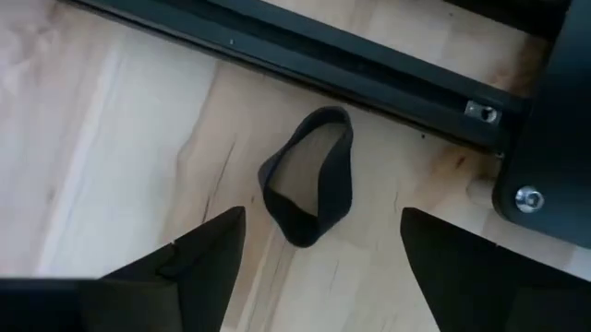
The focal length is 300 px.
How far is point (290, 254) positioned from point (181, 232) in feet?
0.160

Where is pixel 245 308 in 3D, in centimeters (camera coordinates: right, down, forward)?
(-2.3, 6.3, 13.4)

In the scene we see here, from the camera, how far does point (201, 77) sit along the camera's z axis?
0.130m

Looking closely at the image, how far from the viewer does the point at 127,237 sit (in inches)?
5.14

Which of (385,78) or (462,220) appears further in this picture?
(462,220)

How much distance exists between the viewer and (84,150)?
0.423 feet

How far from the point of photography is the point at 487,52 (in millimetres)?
130

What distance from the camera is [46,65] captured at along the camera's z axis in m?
0.127

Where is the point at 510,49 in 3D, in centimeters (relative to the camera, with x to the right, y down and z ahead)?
(9.4, -5.2, 13.1)

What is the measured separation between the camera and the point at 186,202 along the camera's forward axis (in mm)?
131

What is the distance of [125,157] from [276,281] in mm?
86

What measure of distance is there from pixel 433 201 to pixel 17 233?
183mm

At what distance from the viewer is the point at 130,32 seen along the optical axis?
0.128 metres

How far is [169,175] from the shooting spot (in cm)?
13.0

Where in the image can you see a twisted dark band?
[309, 175]

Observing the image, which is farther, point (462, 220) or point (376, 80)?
point (462, 220)

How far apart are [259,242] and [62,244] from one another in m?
0.085
